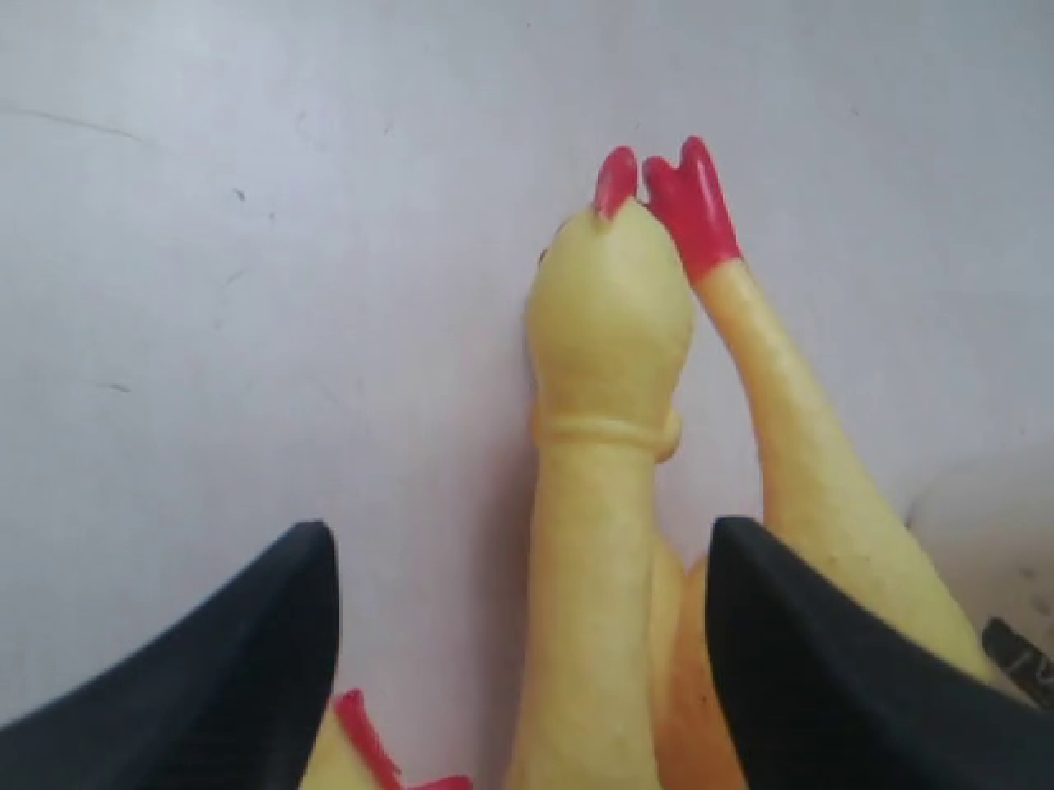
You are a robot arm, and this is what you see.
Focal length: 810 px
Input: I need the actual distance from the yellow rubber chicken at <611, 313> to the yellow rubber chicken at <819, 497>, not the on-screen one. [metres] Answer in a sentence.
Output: It's about 0.058 meters.
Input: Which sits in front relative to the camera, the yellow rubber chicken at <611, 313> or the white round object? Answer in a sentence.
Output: It looks like the yellow rubber chicken is nearer.
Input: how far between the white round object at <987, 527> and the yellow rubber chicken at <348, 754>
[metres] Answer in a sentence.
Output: My estimate is 0.194 meters.
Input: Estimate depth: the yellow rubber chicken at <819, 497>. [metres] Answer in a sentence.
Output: Its depth is about 0.169 meters.
